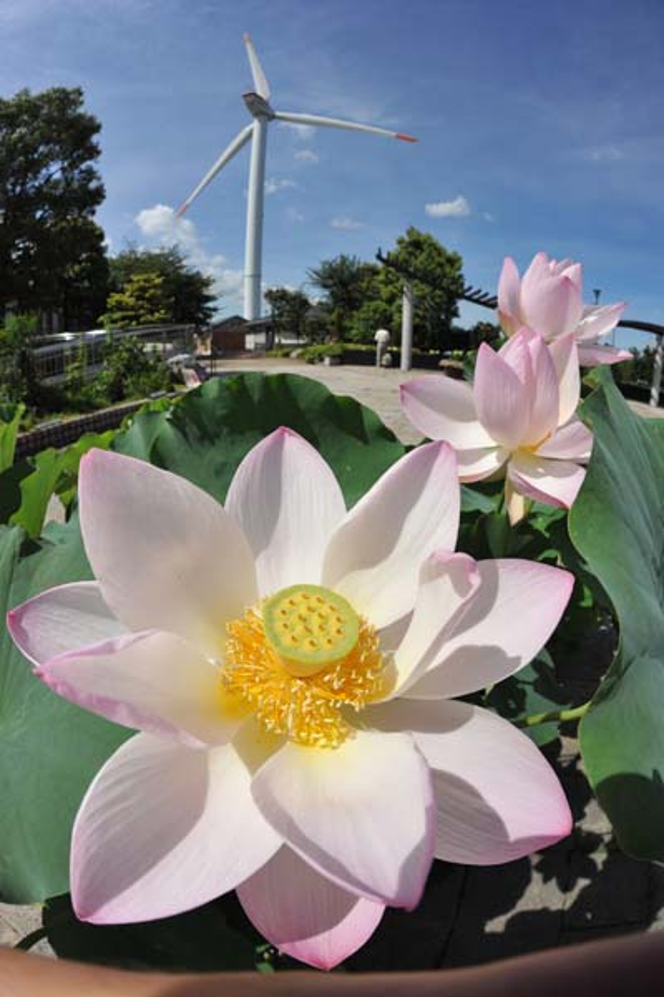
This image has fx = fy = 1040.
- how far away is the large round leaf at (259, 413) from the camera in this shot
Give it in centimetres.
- 121 centimetres
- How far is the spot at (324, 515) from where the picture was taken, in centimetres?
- 112 centimetres
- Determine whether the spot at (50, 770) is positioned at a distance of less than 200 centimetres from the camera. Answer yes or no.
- yes
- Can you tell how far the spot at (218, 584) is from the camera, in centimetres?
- 112 centimetres
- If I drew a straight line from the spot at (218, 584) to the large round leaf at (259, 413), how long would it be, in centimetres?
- 22 centimetres
